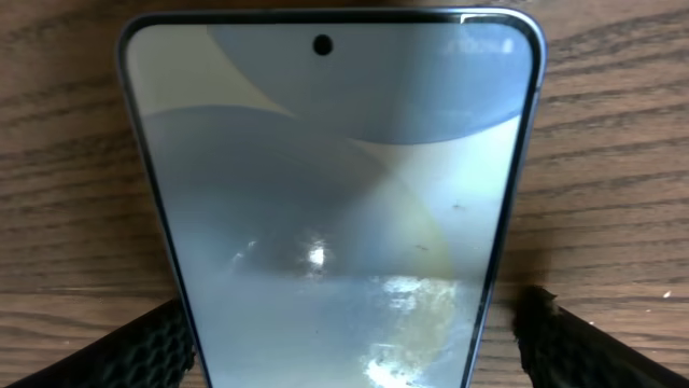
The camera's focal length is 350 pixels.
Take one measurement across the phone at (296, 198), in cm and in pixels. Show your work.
Physical span: about 7.6 cm
Edges: (155, 200), (512, 197)
Apparent span = sqrt((512 - 155)^2 + (200 - 197)^2) = 357 px
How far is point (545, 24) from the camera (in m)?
0.06
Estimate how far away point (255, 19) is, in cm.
6.0
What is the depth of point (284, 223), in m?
0.08
